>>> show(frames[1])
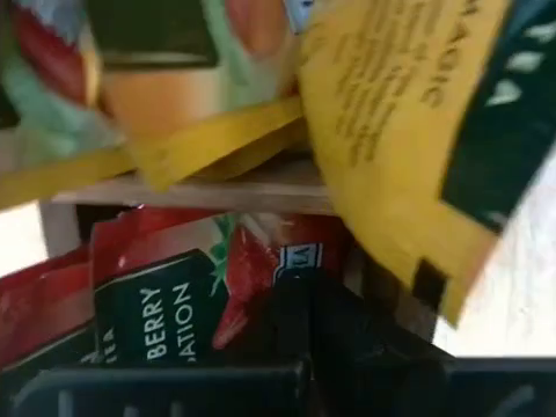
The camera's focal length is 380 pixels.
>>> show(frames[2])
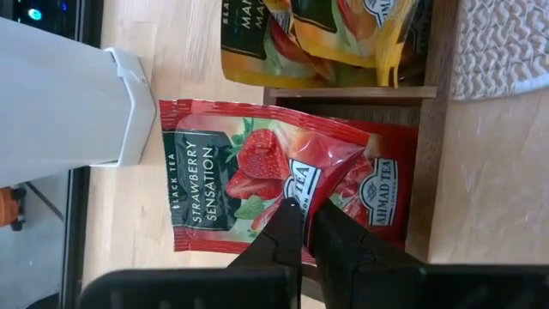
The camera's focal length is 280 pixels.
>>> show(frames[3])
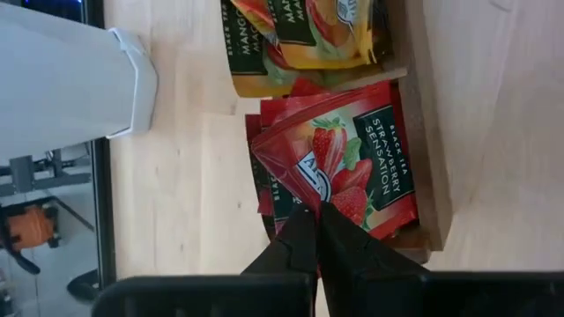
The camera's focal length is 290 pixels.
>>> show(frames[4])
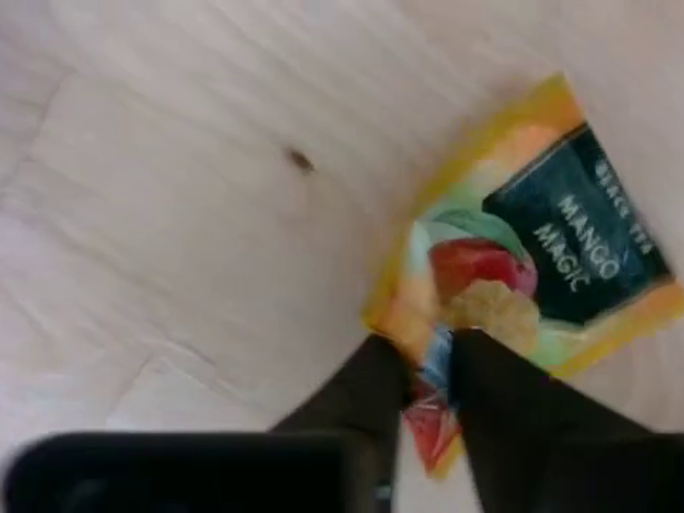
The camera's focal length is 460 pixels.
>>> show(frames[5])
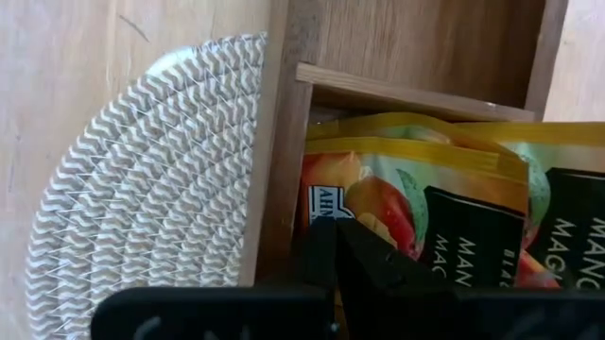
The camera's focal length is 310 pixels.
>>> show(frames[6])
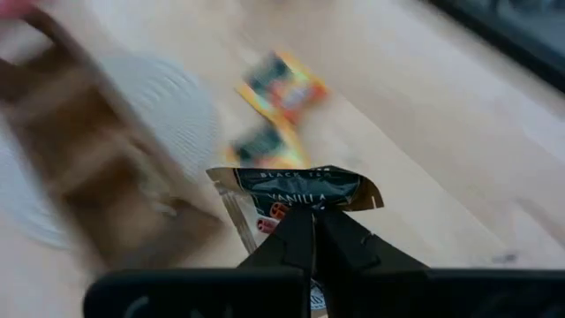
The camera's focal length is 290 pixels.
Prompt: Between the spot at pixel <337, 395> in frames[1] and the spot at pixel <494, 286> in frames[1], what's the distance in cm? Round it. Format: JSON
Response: {"answer_cm": 7}

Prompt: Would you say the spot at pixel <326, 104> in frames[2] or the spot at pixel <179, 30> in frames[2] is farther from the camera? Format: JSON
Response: {"answer": "spot at pixel <179, 30> in frames[2]"}

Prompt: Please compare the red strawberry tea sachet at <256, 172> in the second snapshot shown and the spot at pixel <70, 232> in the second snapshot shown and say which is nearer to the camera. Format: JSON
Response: {"answer": "red strawberry tea sachet at <256, 172> in the second snapshot shown"}

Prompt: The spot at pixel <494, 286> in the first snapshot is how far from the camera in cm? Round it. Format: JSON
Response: {"answer_cm": 12}

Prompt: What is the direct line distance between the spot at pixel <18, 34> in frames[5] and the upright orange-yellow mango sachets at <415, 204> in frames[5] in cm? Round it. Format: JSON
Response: {"answer_cm": 14}

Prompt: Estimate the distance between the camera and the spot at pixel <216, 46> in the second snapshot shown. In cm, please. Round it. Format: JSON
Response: {"answer_cm": 22}

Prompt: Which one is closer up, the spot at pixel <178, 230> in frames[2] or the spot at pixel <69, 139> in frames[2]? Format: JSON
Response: {"answer": "spot at pixel <178, 230> in frames[2]"}

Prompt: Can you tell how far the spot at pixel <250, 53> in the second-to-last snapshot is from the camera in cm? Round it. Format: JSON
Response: {"answer_cm": 11}

